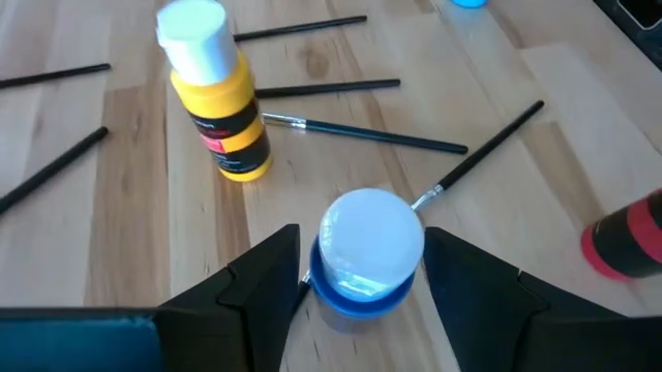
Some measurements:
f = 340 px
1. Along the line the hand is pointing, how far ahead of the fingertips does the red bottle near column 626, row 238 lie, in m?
Roughly 0.043m.
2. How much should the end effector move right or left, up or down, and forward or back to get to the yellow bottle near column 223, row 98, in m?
Left 0.056m, up 0.043m, forward 0.049m.
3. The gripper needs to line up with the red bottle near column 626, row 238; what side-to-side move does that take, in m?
Right 0.128m.
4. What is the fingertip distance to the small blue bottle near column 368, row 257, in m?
Roughly 0.027m.
